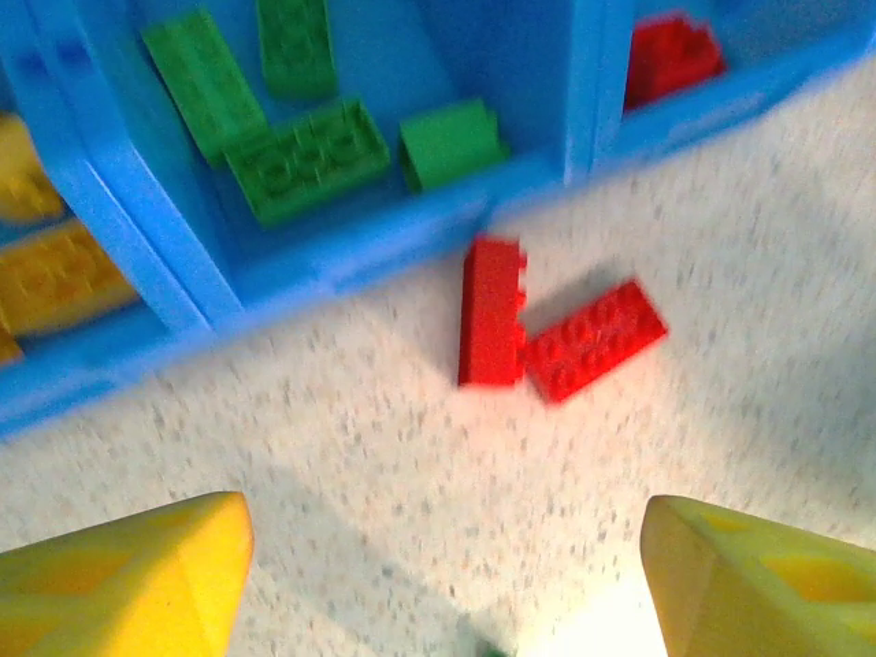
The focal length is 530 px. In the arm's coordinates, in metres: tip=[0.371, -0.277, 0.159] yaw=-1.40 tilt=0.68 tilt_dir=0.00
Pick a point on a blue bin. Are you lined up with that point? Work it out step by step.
Blue bin: at (171, 218)
Spot straight below the gripper: (401, 468)
Error right in the picture ≈ -0.072 m
Error up in the picture ≈ 0.074 m
Picture right, in the arm's axes = (cos(yaw), sin(yaw)) = (cos(-1.40), sin(-1.40)) = (0.170, -0.985)
Picture up, in the arm's axes = (-sin(yaw), cos(yaw)) = (0.985, 0.170)
Move = error right * picture right + error up * picture up = -0.072 * (0.170, -0.985) + 0.074 * (0.985, 0.170) = (0.061, 0.083) m
New position = tip + move = (0.371, -0.277) + (0.061, 0.083) = (0.432, -0.194) m
Length of the move = sqrt(0.061^2 + 0.083^2) = 0.103 m
Lined up (within 0.02 m)? 0.103 >= 0.02, so no
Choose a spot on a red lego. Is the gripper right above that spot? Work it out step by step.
Red lego: at (619, 325)
Spot straight below the gripper: (401, 468)
Error right in the picture ≈ 0.094 m
Error up in the picture ≈ 0.063 m
Picture right, in the arm's axes = (cos(yaw), sin(yaw)) = (cos(-1.40), sin(-1.40)) = (0.170, -0.985)
Picture up, in the arm's axes = (-sin(yaw), cos(yaw)) = (0.985, 0.170)
Move = error right * picture right + error up * picture up = 0.094 * (0.170, -0.985) + 0.063 * (0.985, 0.170) = (0.078, -0.082) m
New position = tip + move = (0.371, -0.277) + (0.078, -0.082) = (0.449, -0.359) m
Length of the move = sqrt(0.078^2 + (-0.082)^2) = 0.113 m
Lined up (within 0.02 m)? 0.113 >= 0.02, so no
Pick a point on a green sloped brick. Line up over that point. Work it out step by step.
Green sloped brick: at (293, 26)
Spot straight below the gripper: (401, 468)
Error right in the picture ≈ -0.054 m
Error up in the picture ≈ 0.193 m
Picture right, in the arm's axes = (cos(yaw), sin(yaw)) = (cos(-1.40), sin(-1.40)) = (0.170, -0.985)
Picture up, in the arm's axes = (-sin(yaw), cos(yaw)) = (0.985, 0.170)
Move = error right * picture right + error up * picture up = -0.054 * (0.170, -0.985) + 0.193 * (0.985, 0.170) = (0.181, 0.086) m
New position = tip + move = (0.371, -0.277) + (0.181, 0.086) = (0.552, -0.191) m
Length of the move = sqrt(0.181^2 + 0.086^2) = 0.200 m
Lined up before the move (within 0.02 m)? 0.200 >= 0.02, so no
